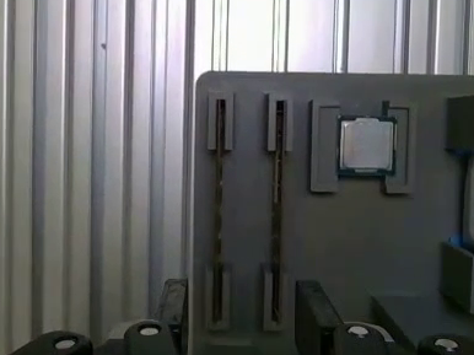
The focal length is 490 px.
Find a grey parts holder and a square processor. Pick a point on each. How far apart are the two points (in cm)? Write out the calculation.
Grey parts holder: pixel (364, 236), depth ≈ 31.1 cm
Square processor: pixel (367, 138), depth ≈ 29.8 cm
Offset in the image plane ≈ 6.3 cm
Depth offset = 31.1 - 29.8 = 1.3 cm
Straight-line distance = sqrt(offset in the image plane^2 + depth offset^2) = sqrt(6.3^2 + 1.3^2) = 6.4 cm
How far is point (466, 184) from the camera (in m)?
0.299
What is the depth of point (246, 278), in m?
0.314
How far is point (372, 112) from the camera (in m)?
0.306
